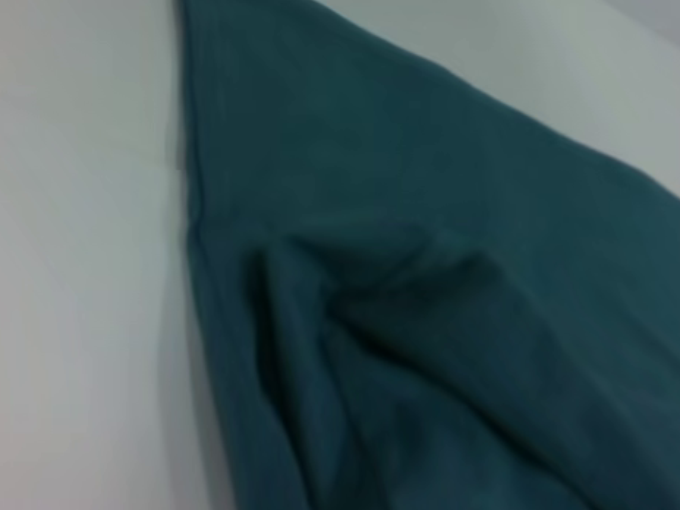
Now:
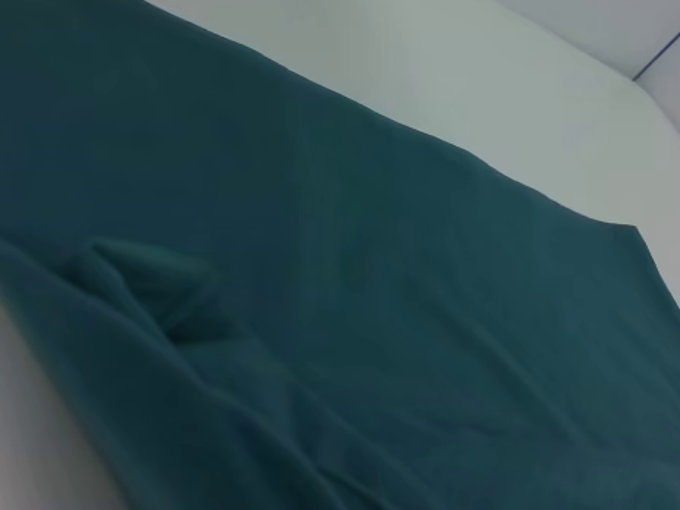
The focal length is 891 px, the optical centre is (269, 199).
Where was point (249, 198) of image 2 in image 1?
[454, 203]
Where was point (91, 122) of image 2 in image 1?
[317, 126]
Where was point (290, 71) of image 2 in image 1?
[477, 89]
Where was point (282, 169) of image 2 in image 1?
[479, 178]
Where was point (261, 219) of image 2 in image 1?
[466, 222]
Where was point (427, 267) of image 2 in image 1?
[618, 280]
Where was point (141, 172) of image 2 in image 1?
[361, 172]
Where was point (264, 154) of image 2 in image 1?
[462, 164]
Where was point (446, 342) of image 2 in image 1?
[643, 351]
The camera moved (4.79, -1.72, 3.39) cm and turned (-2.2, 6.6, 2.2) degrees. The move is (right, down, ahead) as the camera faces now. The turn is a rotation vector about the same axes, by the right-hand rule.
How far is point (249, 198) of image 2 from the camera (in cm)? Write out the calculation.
In image 1: (454, 203)
Lens distortion: small
Without the rotation = (454, 203) rotated by (2.2, -6.6, -2.2) degrees = (348, 164)
Disparity in x = 348 - 249 = 99 px
Pixels from centre = 348 - 269 = 79 px
Depth = (focal length * move right - pixels from centre * move ahead) / disparity = (891 * 4.79 - 79 * 3.39) / 99 = (4267.89 - 267.81) / 99 = 4000.08 / 99 = 40.4 cm
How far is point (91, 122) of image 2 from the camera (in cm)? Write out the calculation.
In image 1: (317, 126)
Lens distortion: small
Without the rotation = (317, 126) rotated by (2.2, -6.6, -2.2) degrees = (211, 92)
Disparity in x = 211 - 91 = 120 px
Pixels from centre = 211 - 269 = -58 px
Depth = (focal length * move right - pixels from centre * move ahead) / disparity = (891 * 4.79 - (-58) * 3.39) / 120 = (4267.89 - (-196.62)) / 120 = 4464.51 / 120 = 37.2 cm
